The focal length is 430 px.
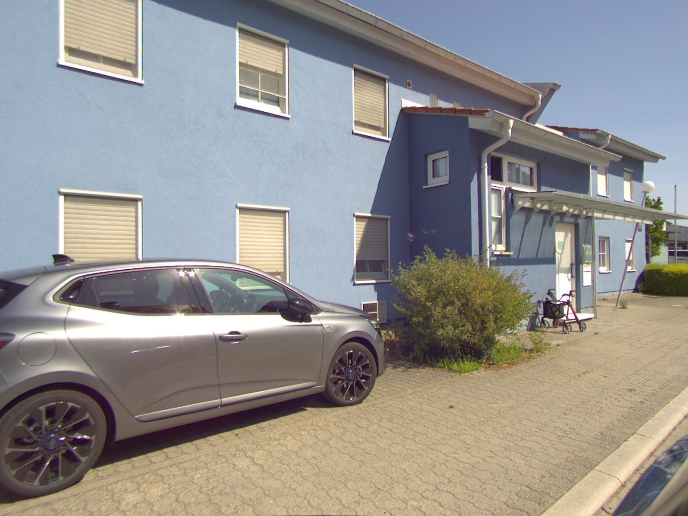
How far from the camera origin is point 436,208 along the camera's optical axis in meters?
8.49

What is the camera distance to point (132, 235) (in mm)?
5636

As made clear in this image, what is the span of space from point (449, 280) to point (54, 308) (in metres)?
4.73

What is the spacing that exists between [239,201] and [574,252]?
8.28 m

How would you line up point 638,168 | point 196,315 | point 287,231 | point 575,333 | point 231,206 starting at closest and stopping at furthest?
point 196,315
point 231,206
point 287,231
point 575,333
point 638,168

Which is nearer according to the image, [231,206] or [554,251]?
[231,206]

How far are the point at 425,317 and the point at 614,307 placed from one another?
888cm

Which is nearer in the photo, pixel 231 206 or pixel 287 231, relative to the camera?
pixel 231 206

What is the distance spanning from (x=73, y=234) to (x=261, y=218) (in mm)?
2660

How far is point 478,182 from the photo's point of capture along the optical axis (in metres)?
7.94

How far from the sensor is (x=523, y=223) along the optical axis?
352 inches

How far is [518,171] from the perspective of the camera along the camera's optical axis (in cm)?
913

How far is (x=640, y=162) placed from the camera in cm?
1863

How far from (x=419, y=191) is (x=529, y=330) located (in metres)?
3.48

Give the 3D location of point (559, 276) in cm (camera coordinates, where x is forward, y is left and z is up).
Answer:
(972, -475, -38)

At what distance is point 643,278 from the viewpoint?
18490 millimetres

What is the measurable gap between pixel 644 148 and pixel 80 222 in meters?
19.7

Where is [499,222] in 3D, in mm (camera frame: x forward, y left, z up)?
(8684, -3085, 692)

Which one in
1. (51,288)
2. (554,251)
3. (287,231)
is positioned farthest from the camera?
(554,251)

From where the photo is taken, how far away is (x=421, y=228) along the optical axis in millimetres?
8761

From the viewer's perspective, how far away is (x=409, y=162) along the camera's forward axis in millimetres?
8981

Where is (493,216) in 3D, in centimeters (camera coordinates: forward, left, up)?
(860, -296, 79)
